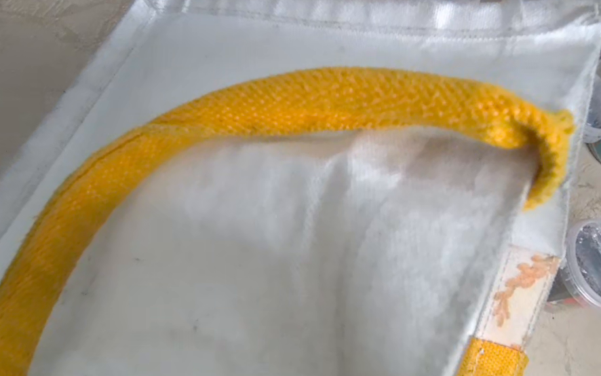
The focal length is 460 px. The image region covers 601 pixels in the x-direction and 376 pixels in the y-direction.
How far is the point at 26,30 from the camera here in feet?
1.191

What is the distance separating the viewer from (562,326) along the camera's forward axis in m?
0.362

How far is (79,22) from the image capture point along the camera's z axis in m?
0.375

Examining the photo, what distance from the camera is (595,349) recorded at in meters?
0.361

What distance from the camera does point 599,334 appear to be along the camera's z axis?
1.206 feet

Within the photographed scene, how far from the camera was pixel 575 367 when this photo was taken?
0.349 metres
